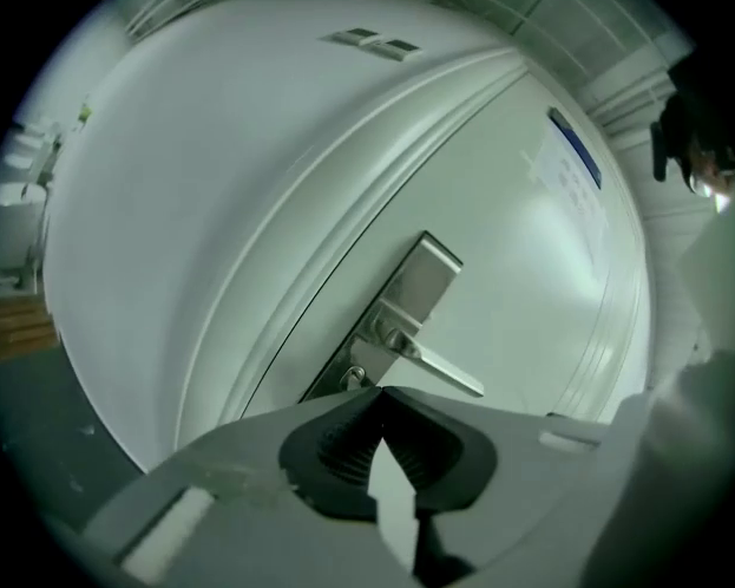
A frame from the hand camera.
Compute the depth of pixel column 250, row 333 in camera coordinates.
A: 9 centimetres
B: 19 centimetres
B

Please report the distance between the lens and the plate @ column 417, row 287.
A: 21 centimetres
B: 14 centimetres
A

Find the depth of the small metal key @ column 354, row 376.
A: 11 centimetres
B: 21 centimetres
B

